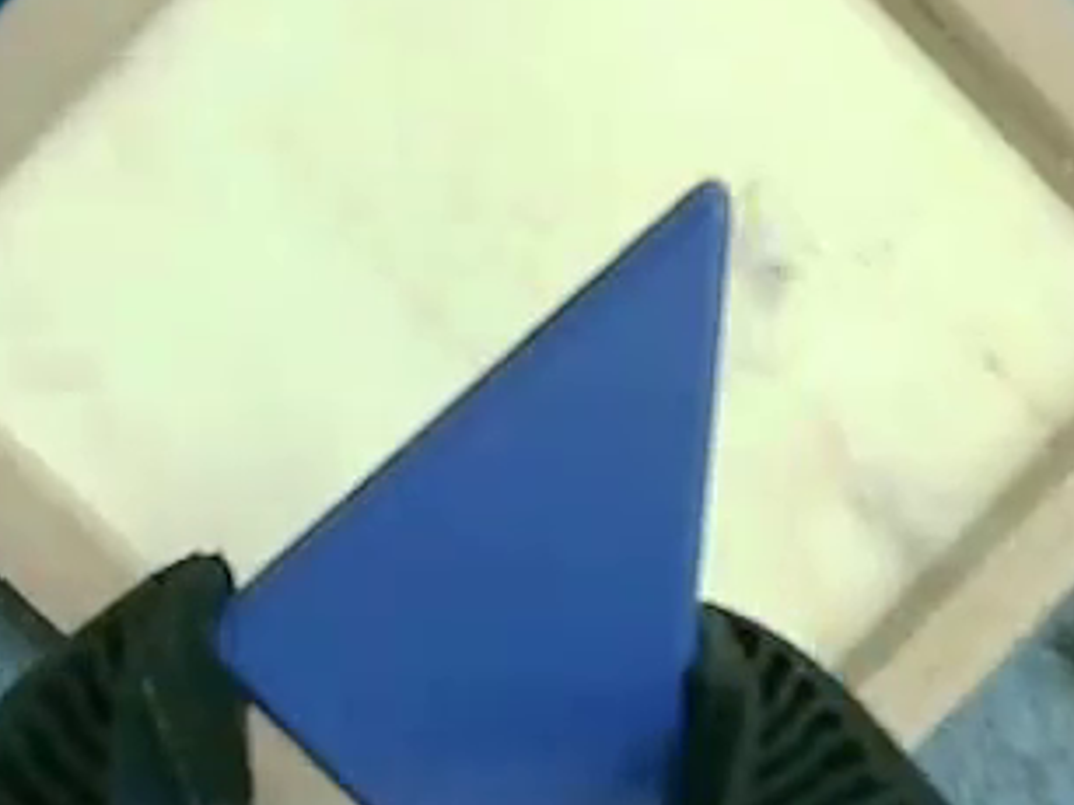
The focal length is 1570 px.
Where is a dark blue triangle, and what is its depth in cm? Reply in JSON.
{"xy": [477, 642], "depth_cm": 10.9}
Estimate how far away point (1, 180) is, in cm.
16.1
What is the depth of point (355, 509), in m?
0.108
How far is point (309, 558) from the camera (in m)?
0.107
